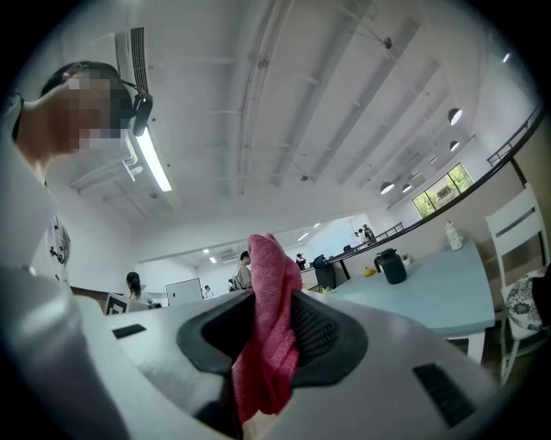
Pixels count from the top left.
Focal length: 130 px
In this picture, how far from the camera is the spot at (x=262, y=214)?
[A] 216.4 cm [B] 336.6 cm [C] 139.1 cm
B
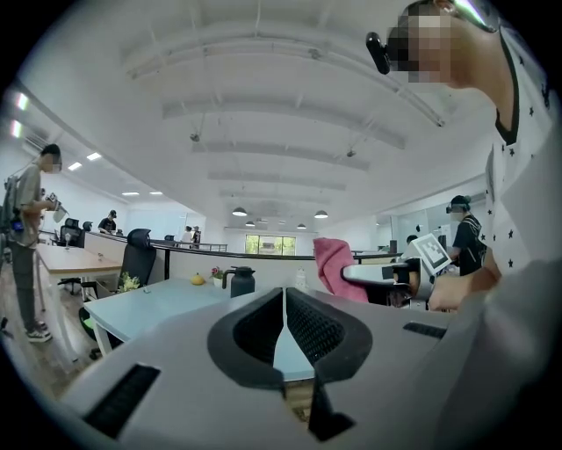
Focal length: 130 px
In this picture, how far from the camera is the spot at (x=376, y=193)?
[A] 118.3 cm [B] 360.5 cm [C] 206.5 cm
B
